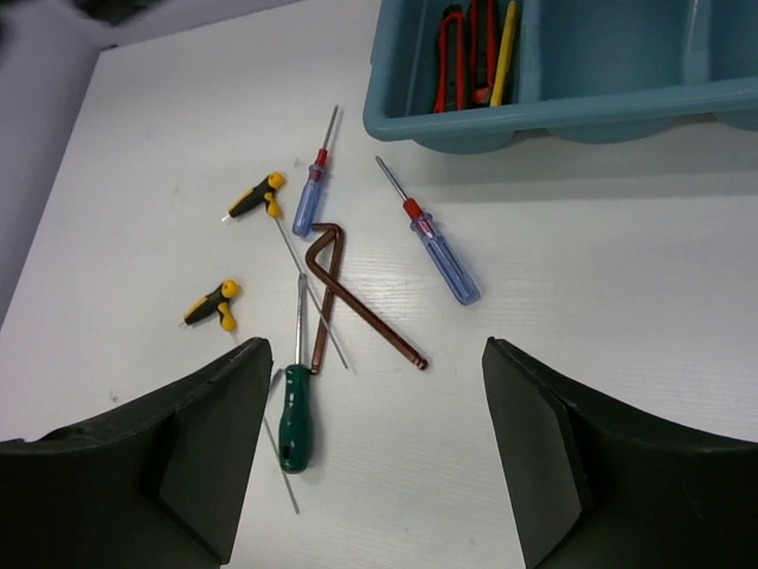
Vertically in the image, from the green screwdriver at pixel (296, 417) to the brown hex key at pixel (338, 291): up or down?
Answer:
up
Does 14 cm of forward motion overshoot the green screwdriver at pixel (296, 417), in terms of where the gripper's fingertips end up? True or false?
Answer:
true
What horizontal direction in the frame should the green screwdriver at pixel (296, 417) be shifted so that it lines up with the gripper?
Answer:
right
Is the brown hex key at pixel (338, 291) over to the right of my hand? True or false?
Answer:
false
